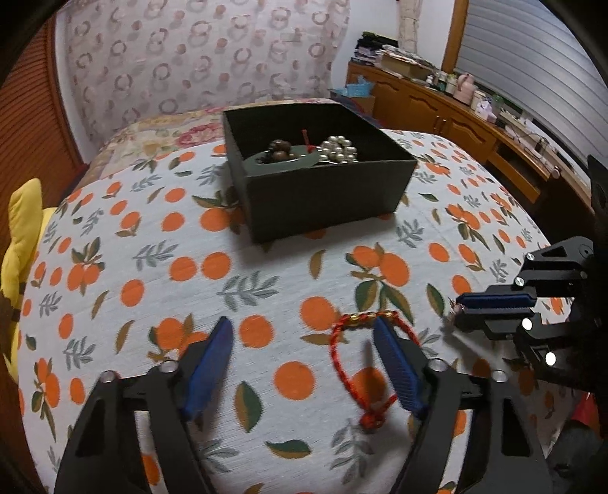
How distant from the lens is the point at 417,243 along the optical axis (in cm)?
17.8

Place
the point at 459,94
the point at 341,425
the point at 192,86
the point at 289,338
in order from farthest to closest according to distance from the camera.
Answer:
the point at 192,86 → the point at 459,94 → the point at 289,338 → the point at 341,425

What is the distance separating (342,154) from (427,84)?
173.4 centimetres

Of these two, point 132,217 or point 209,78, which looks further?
point 209,78

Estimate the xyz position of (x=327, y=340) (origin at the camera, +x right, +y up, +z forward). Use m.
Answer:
(0.014, -0.046, 0.126)

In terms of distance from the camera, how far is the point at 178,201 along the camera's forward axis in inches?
7.16

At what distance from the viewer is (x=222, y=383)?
0.106m

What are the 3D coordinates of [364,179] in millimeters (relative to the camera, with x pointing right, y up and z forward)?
(40, 53, 145)

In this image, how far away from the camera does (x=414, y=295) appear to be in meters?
0.148

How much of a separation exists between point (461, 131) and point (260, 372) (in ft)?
5.022

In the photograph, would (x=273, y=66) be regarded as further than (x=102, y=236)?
Yes

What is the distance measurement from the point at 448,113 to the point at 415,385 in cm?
158.2

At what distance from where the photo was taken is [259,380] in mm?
109

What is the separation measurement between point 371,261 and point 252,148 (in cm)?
16.1

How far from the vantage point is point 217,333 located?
9.6 centimetres

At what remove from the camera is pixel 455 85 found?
106.4cm

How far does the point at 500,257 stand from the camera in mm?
182

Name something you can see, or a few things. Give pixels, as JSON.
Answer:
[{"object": "red cord bracelet", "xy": [353, 365]}]
